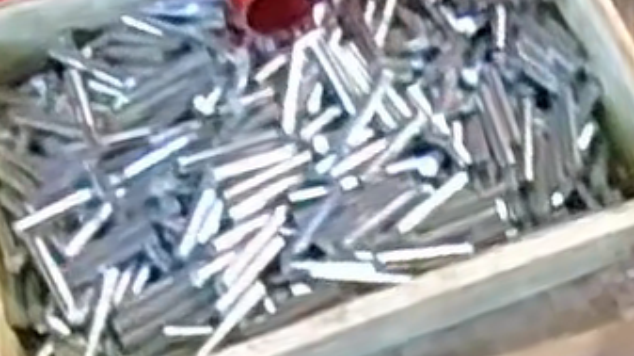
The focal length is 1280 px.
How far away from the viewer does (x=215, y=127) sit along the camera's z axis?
361 mm

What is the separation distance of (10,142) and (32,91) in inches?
0.73

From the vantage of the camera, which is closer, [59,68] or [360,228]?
[360,228]

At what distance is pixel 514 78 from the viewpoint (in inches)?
14.87

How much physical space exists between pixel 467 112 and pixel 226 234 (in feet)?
0.263

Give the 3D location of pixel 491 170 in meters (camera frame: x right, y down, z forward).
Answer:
(0.050, -0.002, 0.363)

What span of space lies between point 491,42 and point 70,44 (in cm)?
12.9

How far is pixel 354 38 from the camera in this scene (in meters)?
0.371

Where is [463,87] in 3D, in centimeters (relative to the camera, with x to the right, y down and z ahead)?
(4.3, -2.6, 37.4)

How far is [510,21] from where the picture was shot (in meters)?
0.385

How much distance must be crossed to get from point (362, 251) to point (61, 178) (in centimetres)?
8.9

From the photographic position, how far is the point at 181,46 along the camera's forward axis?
38.2 cm

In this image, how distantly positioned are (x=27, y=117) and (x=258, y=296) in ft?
0.316

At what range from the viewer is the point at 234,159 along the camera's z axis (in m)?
0.356

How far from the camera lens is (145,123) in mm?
365

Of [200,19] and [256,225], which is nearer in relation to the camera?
[256,225]

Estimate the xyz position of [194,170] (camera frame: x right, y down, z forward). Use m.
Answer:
(-0.034, -0.002, 0.356)

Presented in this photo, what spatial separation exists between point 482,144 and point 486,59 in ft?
0.094

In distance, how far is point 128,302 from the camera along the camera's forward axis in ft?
1.142

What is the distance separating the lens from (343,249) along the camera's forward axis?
34.7 centimetres
